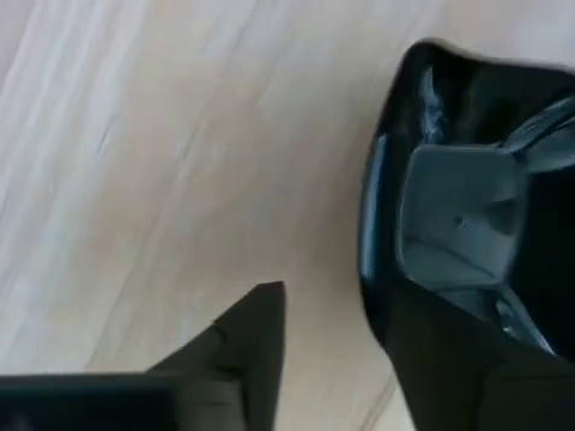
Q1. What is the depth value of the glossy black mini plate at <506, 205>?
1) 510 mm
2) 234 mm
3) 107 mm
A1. 3

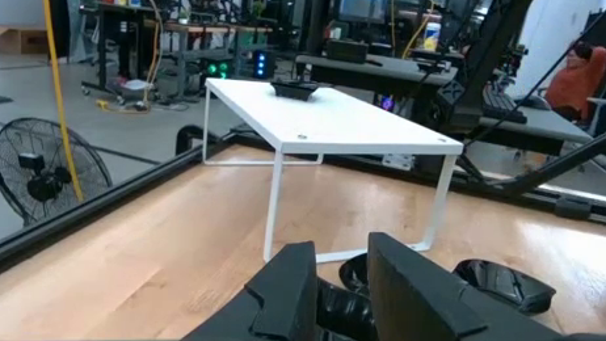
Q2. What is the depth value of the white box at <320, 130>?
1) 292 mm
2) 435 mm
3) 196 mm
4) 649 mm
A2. 2

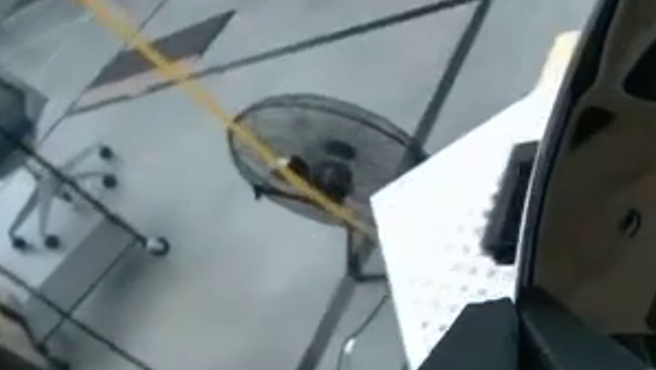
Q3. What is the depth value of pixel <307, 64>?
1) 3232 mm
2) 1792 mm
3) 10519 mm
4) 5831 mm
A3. 1

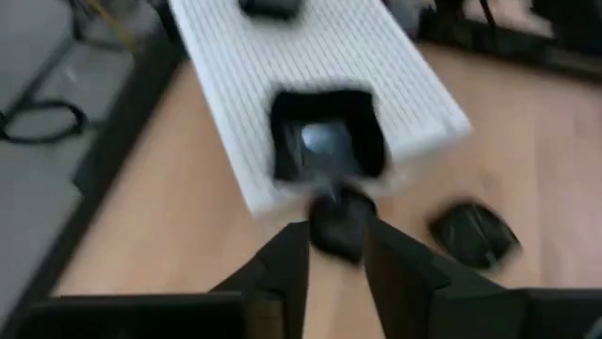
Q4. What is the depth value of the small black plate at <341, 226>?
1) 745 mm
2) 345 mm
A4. 2

